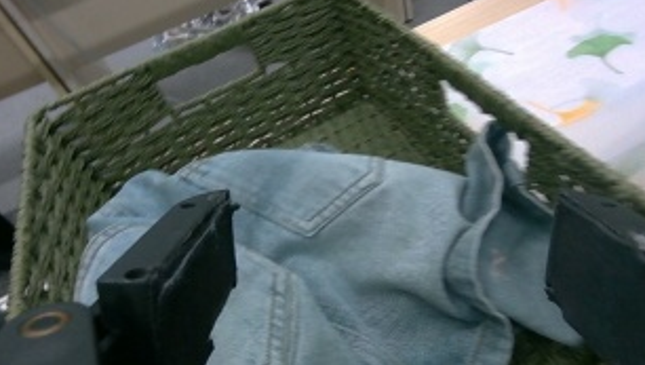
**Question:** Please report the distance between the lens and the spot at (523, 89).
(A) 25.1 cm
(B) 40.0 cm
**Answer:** B

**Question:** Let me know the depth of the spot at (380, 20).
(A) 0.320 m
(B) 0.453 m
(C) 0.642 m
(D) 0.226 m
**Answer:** A

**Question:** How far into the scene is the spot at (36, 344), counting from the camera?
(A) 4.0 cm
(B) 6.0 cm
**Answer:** B

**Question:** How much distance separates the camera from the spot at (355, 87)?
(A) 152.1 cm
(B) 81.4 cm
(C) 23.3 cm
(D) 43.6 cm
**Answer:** D

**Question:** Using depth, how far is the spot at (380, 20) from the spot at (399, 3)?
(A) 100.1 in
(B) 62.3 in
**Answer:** B

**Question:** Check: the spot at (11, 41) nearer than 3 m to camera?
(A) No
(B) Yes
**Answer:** B

